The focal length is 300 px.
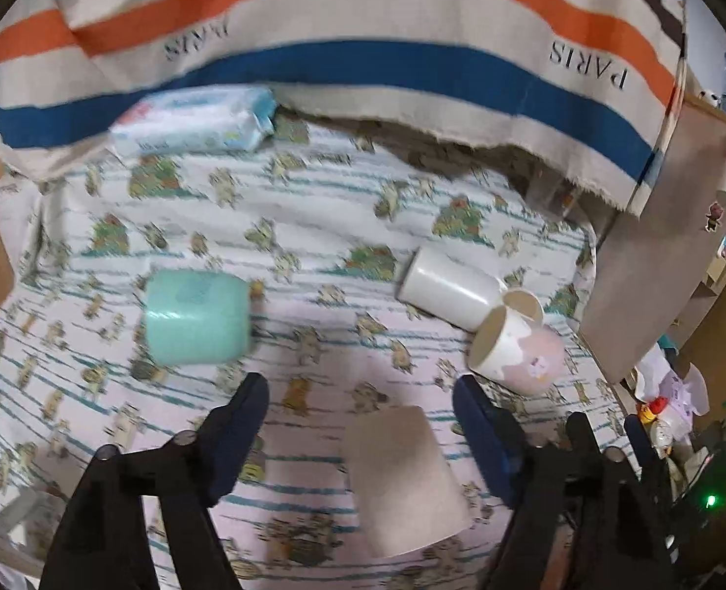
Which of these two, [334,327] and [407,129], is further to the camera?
[407,129]

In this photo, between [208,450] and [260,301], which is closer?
[208,450]

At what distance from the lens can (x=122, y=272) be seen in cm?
32.9

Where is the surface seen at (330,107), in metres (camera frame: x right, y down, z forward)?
(-0.041, -0.240, 0.331)

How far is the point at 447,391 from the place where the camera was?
1.005ft

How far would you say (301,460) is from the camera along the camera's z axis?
22.0 centimetres

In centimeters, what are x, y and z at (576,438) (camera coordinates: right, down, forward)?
(14.3, 9.5, 14.7)

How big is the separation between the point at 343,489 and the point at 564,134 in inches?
18.66

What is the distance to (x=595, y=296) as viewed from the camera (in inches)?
17.02

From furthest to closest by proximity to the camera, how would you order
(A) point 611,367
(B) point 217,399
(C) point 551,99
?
(A) point 611,367, (C) point 551,99, (B) point 217,399

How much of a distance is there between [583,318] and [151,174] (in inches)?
28.22

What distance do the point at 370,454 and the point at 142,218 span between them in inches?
15.02

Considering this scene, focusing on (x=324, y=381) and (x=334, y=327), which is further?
(x=334, y=327)

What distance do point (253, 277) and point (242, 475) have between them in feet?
0.812

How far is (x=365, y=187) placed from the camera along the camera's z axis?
0.337 m

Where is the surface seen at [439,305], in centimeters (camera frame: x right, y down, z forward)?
(9.4, 1.3, 36.3)

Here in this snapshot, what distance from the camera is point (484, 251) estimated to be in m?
0.416

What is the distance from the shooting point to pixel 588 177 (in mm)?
279

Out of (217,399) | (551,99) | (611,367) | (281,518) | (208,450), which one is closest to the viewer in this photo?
(208,450)

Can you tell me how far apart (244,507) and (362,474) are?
3.96 inches

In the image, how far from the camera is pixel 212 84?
0.301m

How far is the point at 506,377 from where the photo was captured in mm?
289

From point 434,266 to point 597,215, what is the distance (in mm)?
372
